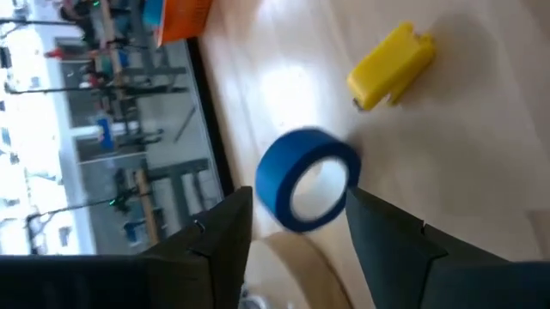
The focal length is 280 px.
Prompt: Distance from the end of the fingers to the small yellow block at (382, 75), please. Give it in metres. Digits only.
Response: 0.068

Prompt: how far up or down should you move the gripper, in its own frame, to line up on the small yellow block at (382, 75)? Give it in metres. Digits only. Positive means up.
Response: 0.047

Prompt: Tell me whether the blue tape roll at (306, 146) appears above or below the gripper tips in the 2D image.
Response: above

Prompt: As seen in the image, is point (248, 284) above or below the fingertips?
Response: below

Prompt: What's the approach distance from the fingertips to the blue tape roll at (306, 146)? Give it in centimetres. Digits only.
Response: 4.5

